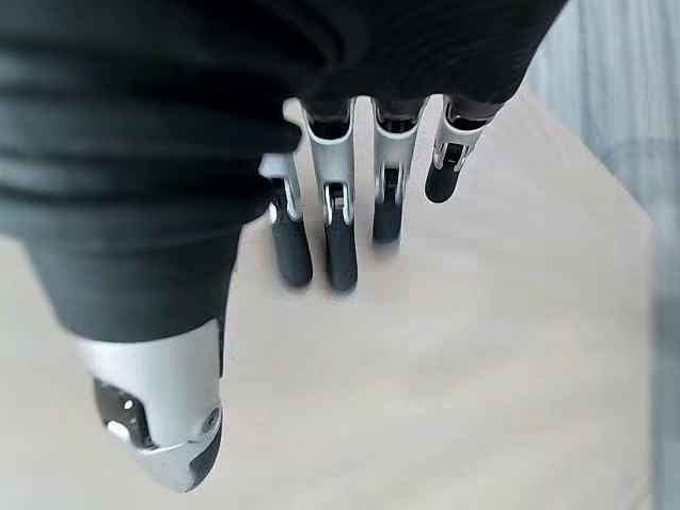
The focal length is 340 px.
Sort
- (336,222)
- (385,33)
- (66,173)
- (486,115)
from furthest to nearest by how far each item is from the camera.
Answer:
(336,222), (486,115), (385,33), (66,173)

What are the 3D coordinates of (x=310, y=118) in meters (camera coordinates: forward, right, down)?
(0.124, -0.011, -0.049)

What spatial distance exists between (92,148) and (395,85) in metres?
0.07

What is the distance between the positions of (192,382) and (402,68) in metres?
0.08

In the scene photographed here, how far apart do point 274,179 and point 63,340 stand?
11.6 centimetres

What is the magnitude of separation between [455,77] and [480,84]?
0.46 inches

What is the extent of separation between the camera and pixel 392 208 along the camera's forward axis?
7.02 inches

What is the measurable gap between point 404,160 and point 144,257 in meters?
0.14

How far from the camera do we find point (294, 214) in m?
0.16

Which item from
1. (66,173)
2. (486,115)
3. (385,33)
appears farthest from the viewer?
(486,115)

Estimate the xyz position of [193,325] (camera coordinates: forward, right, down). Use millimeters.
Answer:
(51, -23, 11)

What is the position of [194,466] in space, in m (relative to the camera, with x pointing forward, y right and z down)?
(0.078, -0.035, 0.051)

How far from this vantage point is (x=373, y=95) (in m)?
0.09

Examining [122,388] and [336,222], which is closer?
[122,388]

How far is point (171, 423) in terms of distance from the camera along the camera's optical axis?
64 millimetres

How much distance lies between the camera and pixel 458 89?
95 millimetres

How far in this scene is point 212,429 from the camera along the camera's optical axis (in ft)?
0.26

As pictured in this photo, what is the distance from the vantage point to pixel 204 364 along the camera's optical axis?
0.194ft

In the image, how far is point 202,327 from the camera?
0.174 feet

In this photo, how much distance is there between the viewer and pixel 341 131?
0.13 meters

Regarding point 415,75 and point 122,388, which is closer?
point 122,388

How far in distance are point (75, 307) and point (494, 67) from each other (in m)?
0.10

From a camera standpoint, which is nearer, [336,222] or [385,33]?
[385,33]
